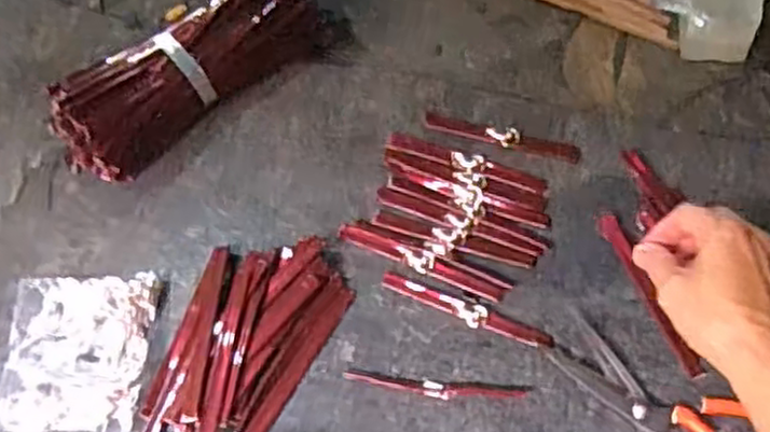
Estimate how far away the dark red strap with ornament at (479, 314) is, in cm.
62.6
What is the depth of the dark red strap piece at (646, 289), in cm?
61.6
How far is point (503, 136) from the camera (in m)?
0.67
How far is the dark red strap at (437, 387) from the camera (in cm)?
59.6
